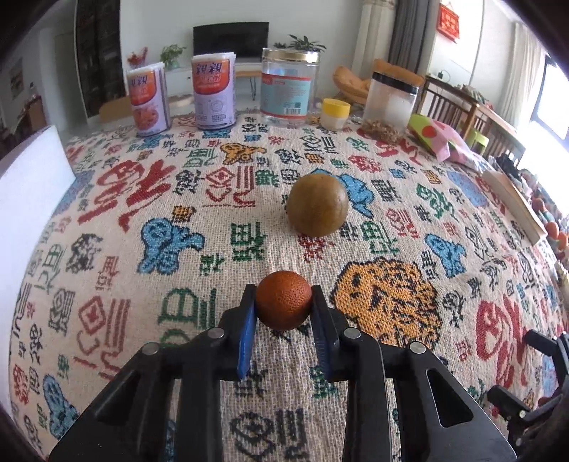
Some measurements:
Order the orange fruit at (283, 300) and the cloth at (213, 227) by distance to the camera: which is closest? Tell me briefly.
That's the orange fruit.
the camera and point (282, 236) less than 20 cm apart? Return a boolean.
true
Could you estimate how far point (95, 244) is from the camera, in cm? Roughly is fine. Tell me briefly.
I'd say 15 cm.
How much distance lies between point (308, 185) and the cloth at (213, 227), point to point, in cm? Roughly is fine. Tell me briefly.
About 8 cm.
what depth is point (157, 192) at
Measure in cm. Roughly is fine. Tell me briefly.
That's 20 cm.
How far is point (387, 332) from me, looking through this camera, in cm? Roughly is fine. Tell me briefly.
Point (387, 332) sits about 12 cm away.
